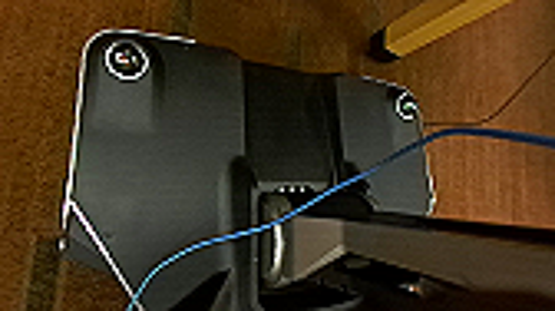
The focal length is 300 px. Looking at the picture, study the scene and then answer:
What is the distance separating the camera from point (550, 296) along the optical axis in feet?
0.492

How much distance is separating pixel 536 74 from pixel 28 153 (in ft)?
6.736

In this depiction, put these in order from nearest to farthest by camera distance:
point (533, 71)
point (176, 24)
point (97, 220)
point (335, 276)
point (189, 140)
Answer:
point (335, 276)
point (97, 220)
point (189, 140)
point (176, 24)
point (533, 71)

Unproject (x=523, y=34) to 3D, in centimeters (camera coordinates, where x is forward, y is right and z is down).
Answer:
(147.9, 121.6, -59.7)

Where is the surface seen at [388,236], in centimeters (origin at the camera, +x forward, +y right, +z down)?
(23.9, 8.8, 6.4)

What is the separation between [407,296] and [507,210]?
135.8 cm

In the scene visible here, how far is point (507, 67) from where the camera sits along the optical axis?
138.5 centimetres

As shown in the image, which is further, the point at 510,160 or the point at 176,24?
the point at 510,160

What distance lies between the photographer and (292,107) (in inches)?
22.29

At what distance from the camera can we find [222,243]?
0.403 meters

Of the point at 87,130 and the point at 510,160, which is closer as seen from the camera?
the point at 87,130

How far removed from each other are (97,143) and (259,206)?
8.83 inches

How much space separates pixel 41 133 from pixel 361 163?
63.2 centimetres

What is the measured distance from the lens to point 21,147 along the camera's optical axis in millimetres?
581

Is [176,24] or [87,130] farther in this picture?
[176,24]

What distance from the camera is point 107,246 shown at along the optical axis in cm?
36.2

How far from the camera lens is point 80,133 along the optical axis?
38.0cm

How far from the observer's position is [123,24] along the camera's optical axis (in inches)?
26.73

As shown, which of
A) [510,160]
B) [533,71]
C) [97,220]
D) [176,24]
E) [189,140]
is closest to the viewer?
[97,220]

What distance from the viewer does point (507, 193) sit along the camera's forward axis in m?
1.287

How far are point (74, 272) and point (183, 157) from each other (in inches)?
15.50

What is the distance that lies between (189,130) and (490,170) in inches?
51.79

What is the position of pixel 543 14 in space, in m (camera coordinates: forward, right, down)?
(1.582, 1.407, -0.744)
